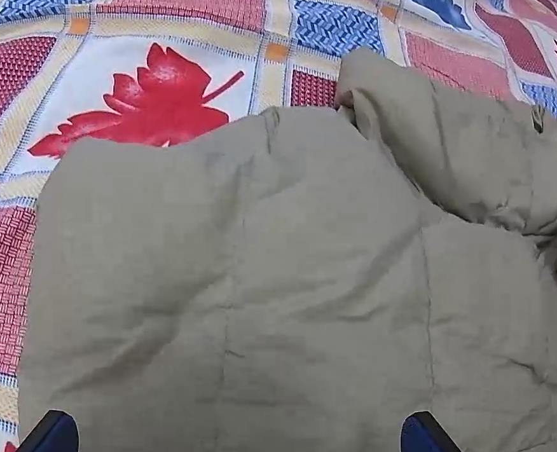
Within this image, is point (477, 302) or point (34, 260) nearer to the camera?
point (34, 260)

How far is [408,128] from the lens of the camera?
0.798 ft

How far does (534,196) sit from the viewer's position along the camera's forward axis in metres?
0.250

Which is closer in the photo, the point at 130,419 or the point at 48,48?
the point at 130,419

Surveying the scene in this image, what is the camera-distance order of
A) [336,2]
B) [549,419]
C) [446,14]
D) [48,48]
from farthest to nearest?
[446,14] > [336,2] > [48,48] > [549,419]

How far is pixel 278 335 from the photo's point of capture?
16.3 centimetres

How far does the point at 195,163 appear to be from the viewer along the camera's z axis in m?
0.189

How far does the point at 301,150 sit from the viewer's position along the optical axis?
0.227 meters

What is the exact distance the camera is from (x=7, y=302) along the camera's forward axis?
0.168 meters

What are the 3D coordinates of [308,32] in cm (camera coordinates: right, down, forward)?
(3.3, -18.9, 35.0)

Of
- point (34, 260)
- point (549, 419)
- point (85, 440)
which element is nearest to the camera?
point (85, 440)

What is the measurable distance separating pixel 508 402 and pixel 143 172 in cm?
22.3

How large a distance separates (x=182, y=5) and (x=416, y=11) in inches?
10.23

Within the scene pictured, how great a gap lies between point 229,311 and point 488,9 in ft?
2.080

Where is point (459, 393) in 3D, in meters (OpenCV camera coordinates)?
(0.092, 0.078, 0.167)

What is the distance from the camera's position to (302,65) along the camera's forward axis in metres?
0.331

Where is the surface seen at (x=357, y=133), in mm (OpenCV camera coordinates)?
(51, -61, 248)

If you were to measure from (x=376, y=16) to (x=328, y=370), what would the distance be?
388 millimetres

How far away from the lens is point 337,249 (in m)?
0.187

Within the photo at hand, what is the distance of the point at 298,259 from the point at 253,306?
1.22 inches

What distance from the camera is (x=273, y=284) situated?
0.172 m

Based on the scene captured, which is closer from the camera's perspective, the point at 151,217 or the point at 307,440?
the point at 307,440

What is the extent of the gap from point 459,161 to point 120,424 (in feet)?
0.797
